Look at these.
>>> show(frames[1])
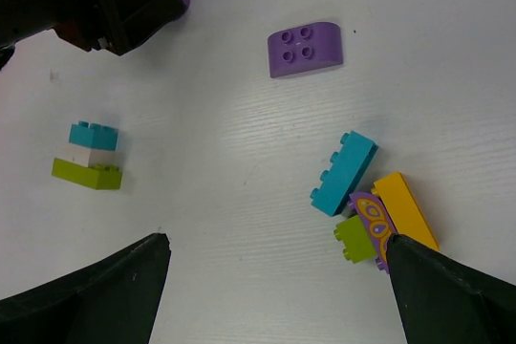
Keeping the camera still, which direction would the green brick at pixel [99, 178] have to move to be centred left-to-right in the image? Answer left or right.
Right
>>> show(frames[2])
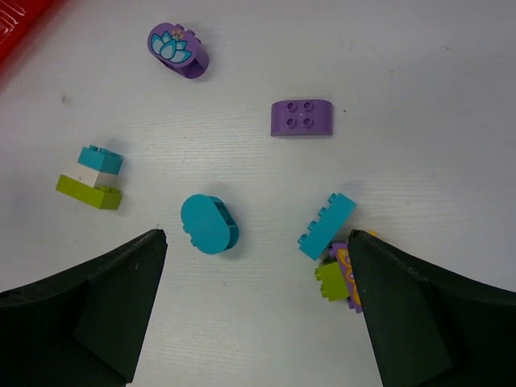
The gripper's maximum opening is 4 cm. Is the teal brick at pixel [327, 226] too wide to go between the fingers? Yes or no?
No
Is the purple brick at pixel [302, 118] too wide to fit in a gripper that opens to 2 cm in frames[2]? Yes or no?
Yes
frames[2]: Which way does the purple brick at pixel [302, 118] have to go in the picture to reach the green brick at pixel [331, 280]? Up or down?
Down
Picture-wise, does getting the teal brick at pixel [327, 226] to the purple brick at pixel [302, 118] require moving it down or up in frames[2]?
Up
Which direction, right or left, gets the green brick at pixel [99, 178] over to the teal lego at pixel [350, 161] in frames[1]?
Right
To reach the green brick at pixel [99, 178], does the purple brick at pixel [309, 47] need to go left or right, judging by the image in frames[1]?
Left
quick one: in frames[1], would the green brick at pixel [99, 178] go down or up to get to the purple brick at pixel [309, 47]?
Up
